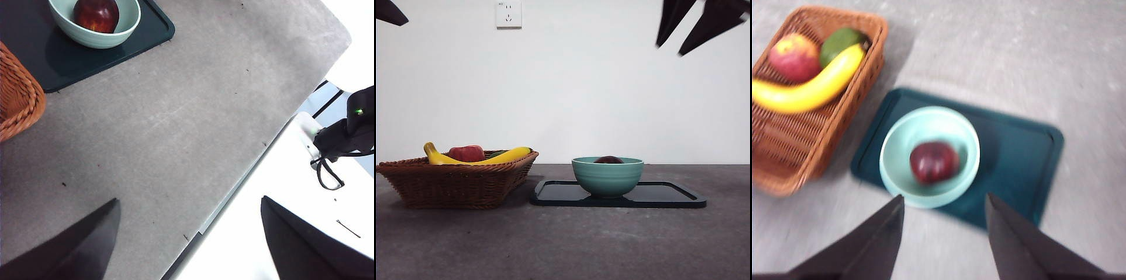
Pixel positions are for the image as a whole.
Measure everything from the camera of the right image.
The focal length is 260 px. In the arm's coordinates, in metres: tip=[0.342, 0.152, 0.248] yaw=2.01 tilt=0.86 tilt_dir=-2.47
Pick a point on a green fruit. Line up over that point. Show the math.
Green fruit: pixel (840, 43)
Where the gripper would land: (989, 243)
Offset right in the picture ≈ -0.194 m
Offset up in the picture ≈ 0.277 m
Picture right, in the arm's axes = (cos(yaw), sin(yaw)) = (cos(2.01), sin(2.01)) = (-0.425, 0.905)
Picture up, in the arm's axes = (-sin(yaw), cos(yaw)) = (-0.905, -0.425)
Move = offset right × picture right + offset up × picture up = -0.194 × (-0.425, 0.905) + 0.277 × (-0.905, -0.425) = (-0.168, -0.293) m
New position = tip + move = (0.342, 0.152) + (-0.168, -0.293) = (0.174, -0.141) m
Distance to move = √((-0.168)² + (-0.293)²) = 0.338 m
Lined up before the move (within 0.02 m)? 0.338 ≥ 0.02, so no
